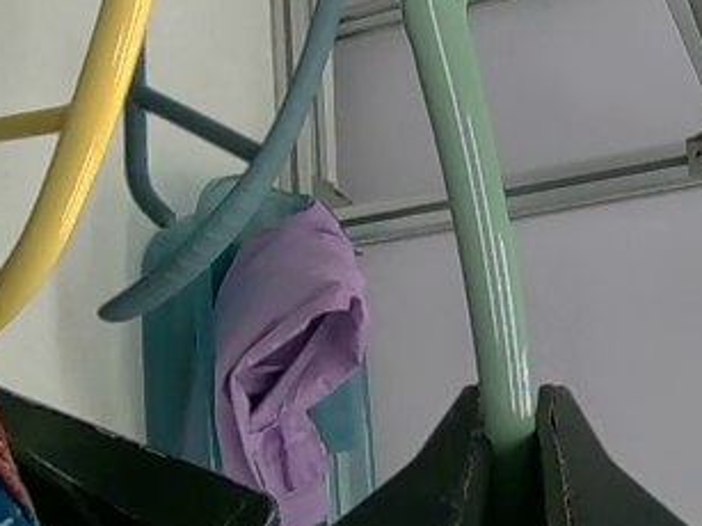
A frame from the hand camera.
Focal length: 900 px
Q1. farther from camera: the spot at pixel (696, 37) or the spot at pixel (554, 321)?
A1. the spot at pixel (554, 321)

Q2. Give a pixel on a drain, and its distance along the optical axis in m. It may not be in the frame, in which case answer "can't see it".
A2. can't see it

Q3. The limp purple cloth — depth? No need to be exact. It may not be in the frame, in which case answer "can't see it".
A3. around 0.71 m

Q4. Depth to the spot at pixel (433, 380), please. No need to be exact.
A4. around 1.03 m

